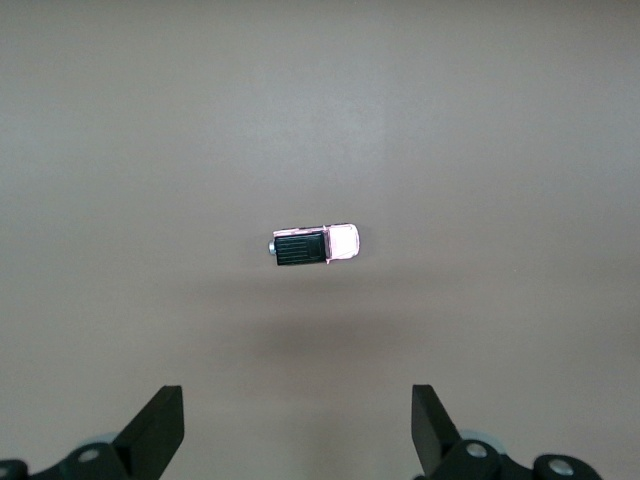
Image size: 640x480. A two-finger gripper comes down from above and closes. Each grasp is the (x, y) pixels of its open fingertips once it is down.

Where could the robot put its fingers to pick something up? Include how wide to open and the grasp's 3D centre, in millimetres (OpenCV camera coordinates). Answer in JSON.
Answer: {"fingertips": [[312, 221], [317, 267]], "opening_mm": 69, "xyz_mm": [-13, 0, 580]}

